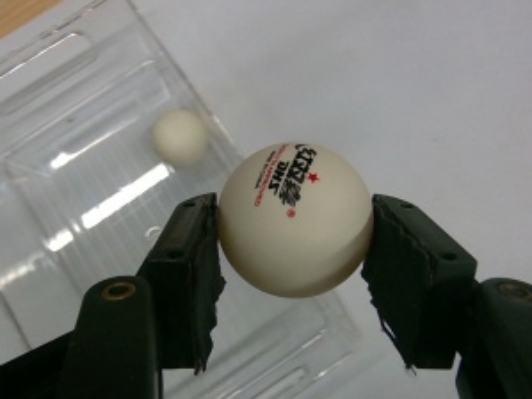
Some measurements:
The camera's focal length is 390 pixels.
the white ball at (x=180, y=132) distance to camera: 25 centimetres.
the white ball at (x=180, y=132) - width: 4 centimetres.
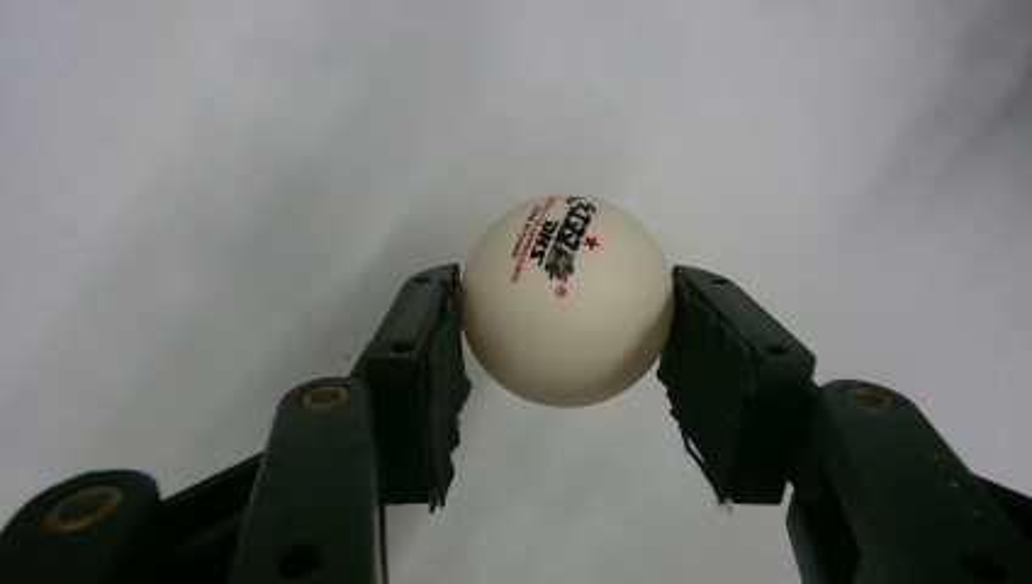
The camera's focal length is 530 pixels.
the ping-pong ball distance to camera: 8 centimetres.
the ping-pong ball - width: 4 centimetres.
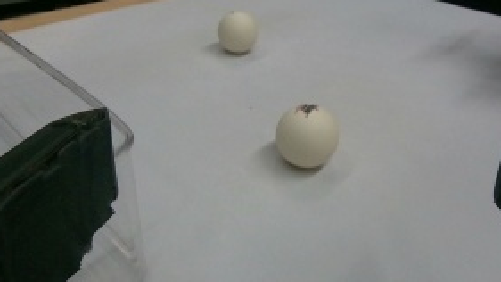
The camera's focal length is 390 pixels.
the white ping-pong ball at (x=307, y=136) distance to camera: 23 centimetres.
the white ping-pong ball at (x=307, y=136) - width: 4 centimetres.
